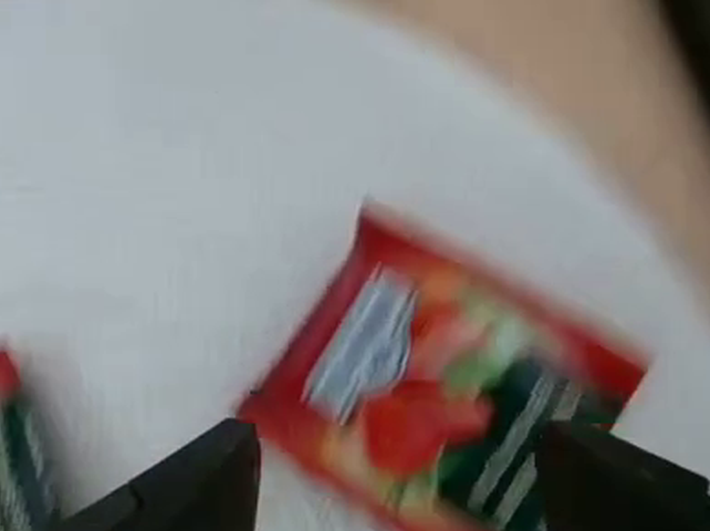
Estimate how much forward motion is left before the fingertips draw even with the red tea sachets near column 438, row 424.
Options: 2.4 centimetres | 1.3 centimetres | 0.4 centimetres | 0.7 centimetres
2.4 centimetres
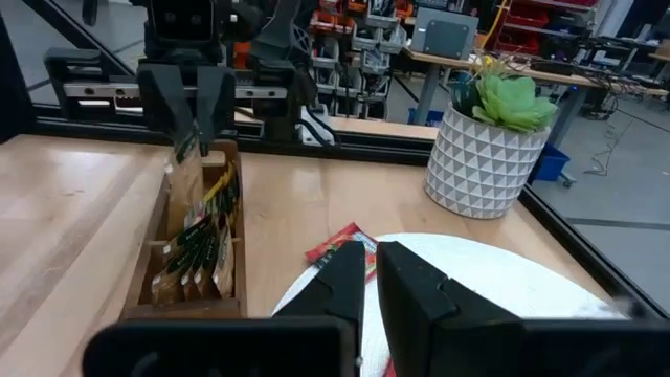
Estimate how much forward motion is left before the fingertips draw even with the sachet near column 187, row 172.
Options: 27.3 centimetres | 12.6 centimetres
12.6 centimetres
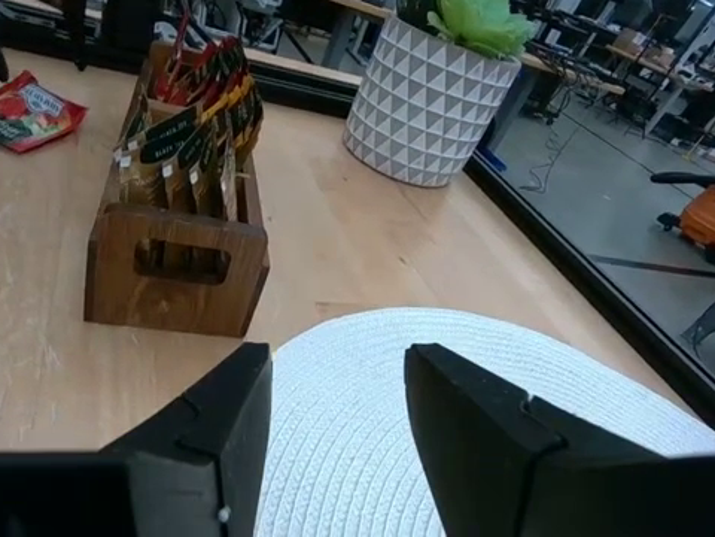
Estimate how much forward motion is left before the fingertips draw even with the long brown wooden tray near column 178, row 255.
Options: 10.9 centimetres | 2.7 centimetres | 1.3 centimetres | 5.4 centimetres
10.9 centimetres
